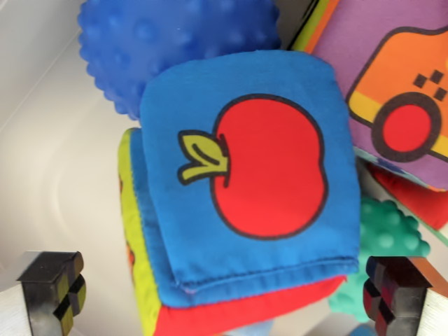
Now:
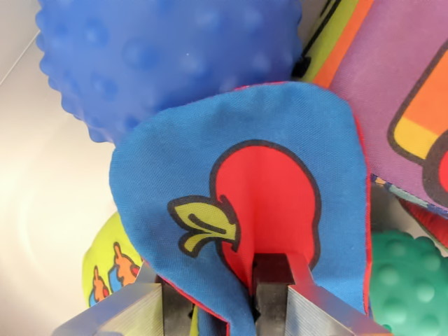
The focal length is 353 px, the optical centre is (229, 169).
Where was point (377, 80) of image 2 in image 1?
[336, 64]
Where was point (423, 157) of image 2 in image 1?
[371, 121]
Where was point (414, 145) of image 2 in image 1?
[364, 112]
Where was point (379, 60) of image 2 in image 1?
[337, 50]
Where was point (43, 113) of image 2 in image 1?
[76, 99]
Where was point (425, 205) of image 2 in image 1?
[376, 160]
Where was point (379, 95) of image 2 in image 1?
[337, 75]
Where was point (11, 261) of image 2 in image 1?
[44, 226]
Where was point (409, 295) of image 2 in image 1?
[373, 241]
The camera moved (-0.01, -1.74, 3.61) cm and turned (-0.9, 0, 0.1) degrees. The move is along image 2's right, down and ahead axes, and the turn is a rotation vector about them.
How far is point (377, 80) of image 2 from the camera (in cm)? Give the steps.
Same point in image 1: (336, 64)
Lens distortion: small
Corrected for the turn = (336, 64) rotated by (0.9, 0, -0.1) degrees = (336, 58)
Parallax in x = 336 - 377 = -41 px
Pixels from centre = 336 - 229 = 107 px
Depth = (focal length * move right - pixels from centre * move ahead) / parallax = (353 * (-0.01) - 107 * 3.61) / (-41) = (-3.53 - 386.27) / (-41) = -389.8 / (-41) = 9.5 cm
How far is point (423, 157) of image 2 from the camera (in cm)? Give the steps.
Same point in image 1: (371, 121)
Lens distortion: small
Corrected for the turn = (371, 121) rotated by (0.9, 0, -0.1) degrees = (371, 115)
Parallax in x = 371 - 423 = -52 px
Pixels from centre = 371 - 229 = 142 px
Depth = (focal length * move right - pixels from centre * move ahead) / parallax = (353 * (-0.01) - 142 * 3.61) / (-52) = (-3.53 - 512.62) / (-52) = -516.15 / (-52) = 9.9 cm
